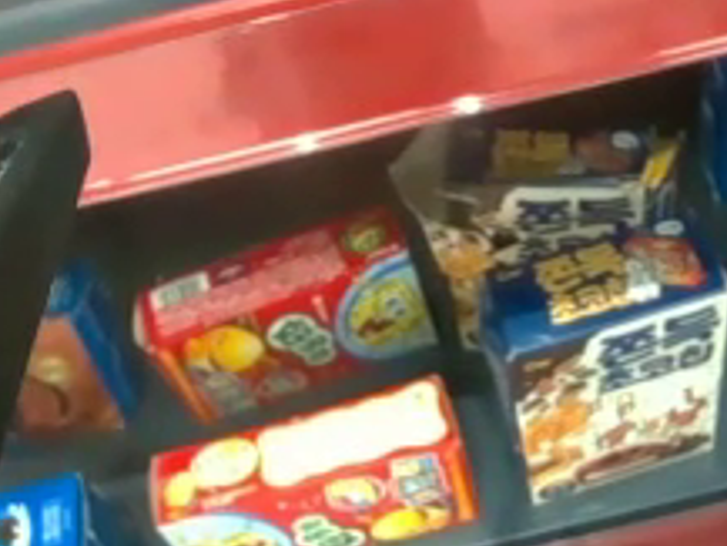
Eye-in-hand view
Prompt: Distance of point x=547, y=524 from the lens (cm)?
Response: 60.2 cm

Prompt: What depth does the camera see point x=78, y=383 at (cm)?
Response: 65.9 cm

Prompt: What's the range from the camera to point x=547, y=500 (cm)?
Response: 60.8 cm

Prompt: Find the depth of point x=115, y=447. Measure in cm.
Response: 67.7 cm

Prompt: Estimate the distance from the camera to point x=514, y=189. Measure in cm.
Response: 54.9 cm

Prompt: How far is it from point x=514, y=189 over to point x=286, y=440 (cm)?
Response: 17.4 cm

Prompt: Point x=65, y=437 vs point x=286, y=440, which is nearer the lens?
Response: point x=286, y=440

